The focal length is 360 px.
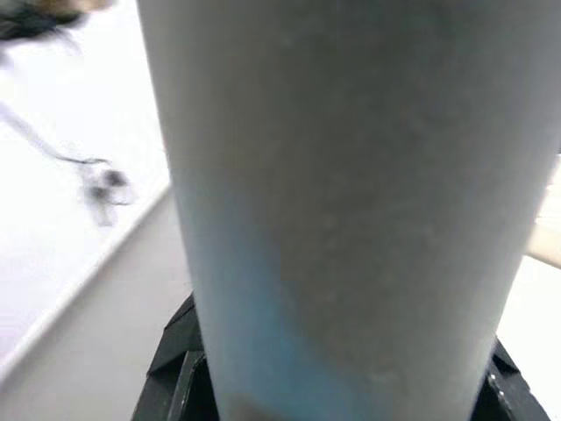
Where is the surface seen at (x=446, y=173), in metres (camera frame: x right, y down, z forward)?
(0.020, -0.004, 0.043)

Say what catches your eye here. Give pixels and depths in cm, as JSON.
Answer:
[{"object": "leg", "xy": [351, 202], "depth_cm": 4.4}]

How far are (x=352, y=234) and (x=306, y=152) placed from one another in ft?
0.039

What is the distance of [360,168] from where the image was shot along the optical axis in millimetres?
43

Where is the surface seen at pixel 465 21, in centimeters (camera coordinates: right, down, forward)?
(2.1, -2.2, 4.1)

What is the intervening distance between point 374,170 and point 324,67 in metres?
0.014

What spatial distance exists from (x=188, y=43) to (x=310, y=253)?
0.030m

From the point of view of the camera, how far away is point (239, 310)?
0.050m

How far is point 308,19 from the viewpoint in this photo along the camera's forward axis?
0.138ft

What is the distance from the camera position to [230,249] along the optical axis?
4.8 centimetres

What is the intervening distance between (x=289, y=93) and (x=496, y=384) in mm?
59

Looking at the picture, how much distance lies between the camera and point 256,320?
0.049m

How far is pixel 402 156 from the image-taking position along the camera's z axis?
0.044 m

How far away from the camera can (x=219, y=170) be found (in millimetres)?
45

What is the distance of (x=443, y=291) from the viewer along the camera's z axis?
0.150 ft
